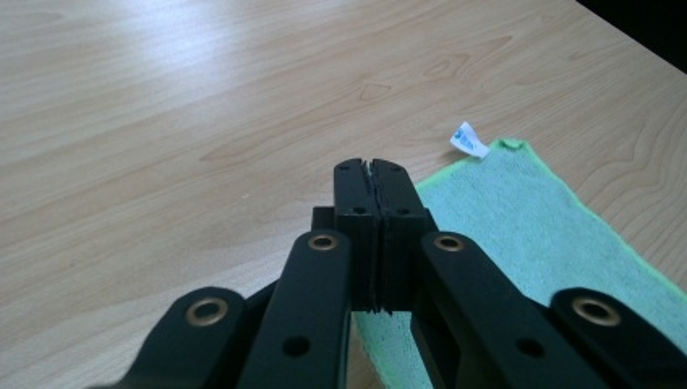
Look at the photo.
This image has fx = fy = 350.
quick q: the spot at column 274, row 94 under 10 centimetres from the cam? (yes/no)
no
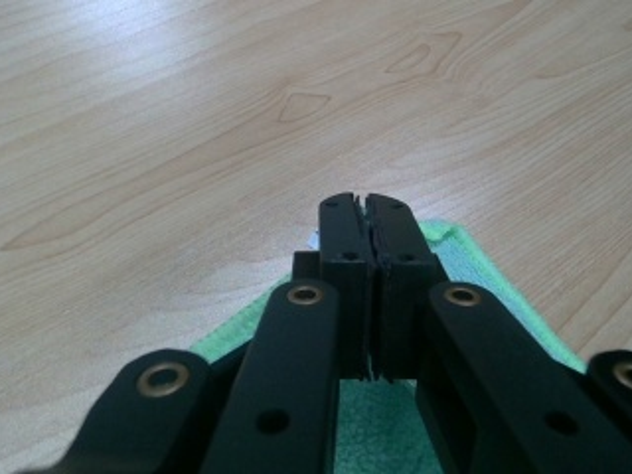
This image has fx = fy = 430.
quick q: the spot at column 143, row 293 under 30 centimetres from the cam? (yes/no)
yes
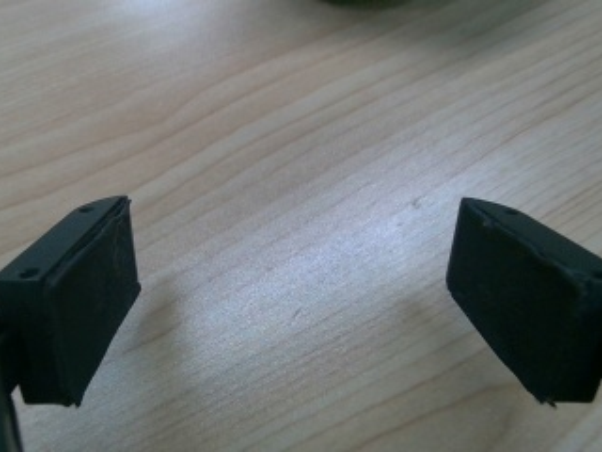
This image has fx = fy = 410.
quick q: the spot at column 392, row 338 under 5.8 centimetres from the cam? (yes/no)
no
